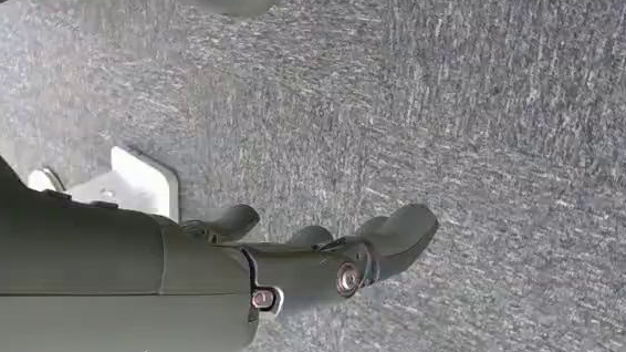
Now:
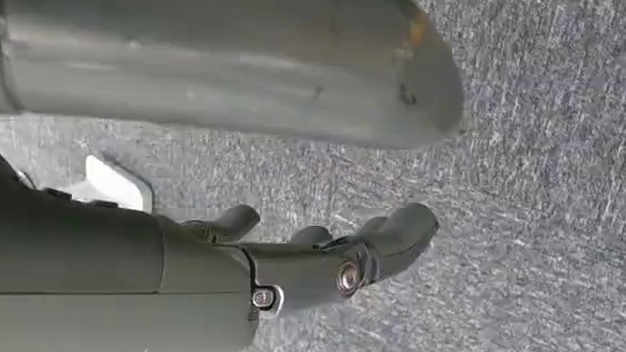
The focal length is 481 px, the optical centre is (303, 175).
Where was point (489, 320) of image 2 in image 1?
[532, 286]
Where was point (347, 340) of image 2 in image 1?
[383, 316]
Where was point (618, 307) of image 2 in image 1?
out of view
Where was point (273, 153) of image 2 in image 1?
[299, 129]
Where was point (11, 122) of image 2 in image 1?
[37, 122]
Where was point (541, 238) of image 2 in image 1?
[585, 197]
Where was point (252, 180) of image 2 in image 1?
[279, 159]
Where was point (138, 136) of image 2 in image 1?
[162, 124]
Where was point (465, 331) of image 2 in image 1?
[506, 299]
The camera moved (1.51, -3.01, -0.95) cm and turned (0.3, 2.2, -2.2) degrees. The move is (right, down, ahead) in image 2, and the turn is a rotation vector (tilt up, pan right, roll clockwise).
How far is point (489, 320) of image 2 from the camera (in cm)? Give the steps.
In image 1: (532, 286)
Lens distortion: small
Without the rotation = (532, 286) rotated by (-0.3, -2.2, 2.2) degrees = (506, 295)
Shift in y = 295 - 320 = -25 px
Pixels from centre = 295 - 175 = 120 px
Depth = (focal length * move down - pixels from centre * move ahead) / shift = (481 * (-3.01) - 120 * (-0.95)) / (-25) = (-1447.81 - (-114)) / (-25) = -1333.81 / (-25) = 53.4 cm
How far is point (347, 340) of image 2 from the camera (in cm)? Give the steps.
In image 1: (383, 316)
Lens distortion: small
Without the rotation = (383, 316) rotated by (-0.3, -2.2, 2.2) degrees = (359, 321)
Shift in y = 321 - 340 = -19 px
Pixels from centre = 321 - 175 = 146 px
Depth = (focal length * move down - pixels from centre * move ahead) / shift = (481 * (-3.01) - 146 * (-0.95)) / (-19) = (-1447.81 - (-138.7)) / (-19) = -1309.11 / (-19) = 68.9 cm
